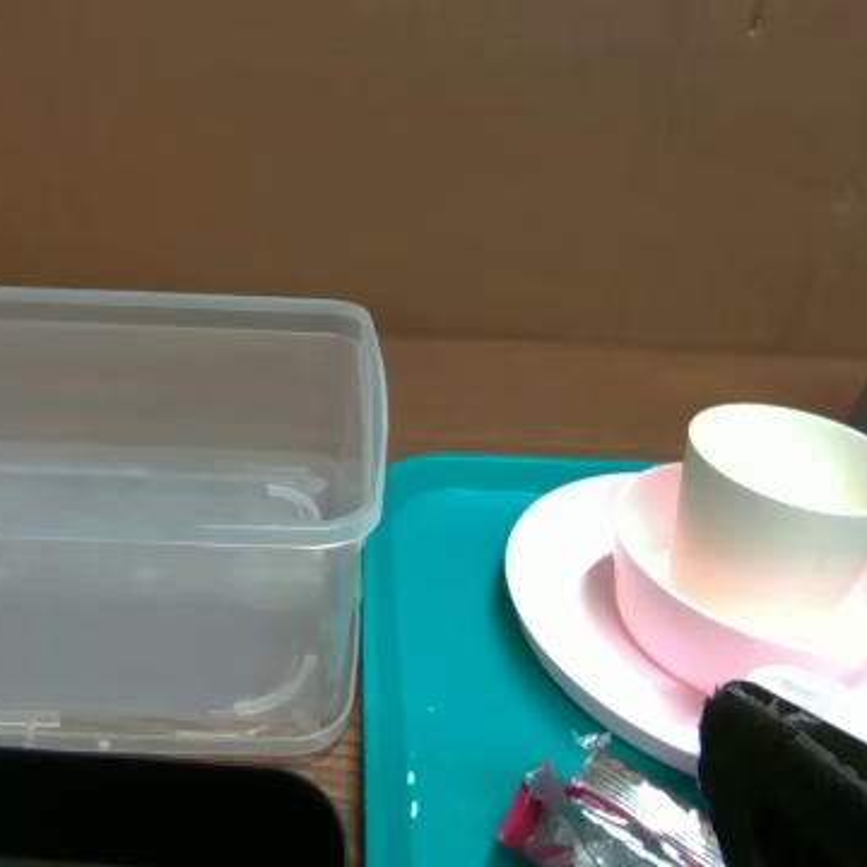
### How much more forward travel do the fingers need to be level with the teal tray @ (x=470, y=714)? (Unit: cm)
Approximately 14.7 cm.

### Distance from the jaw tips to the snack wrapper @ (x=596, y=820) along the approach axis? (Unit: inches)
That'd be 2.9 in.

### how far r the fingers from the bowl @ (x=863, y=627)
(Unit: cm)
Roughly 28.5 cm.

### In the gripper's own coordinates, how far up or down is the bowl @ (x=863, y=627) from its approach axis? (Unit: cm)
Move 12.2 cm down.

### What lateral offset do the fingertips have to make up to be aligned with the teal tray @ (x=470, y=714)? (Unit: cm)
Around 5.2 cm to the right.

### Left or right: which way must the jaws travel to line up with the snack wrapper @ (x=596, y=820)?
Going by the photo, right.

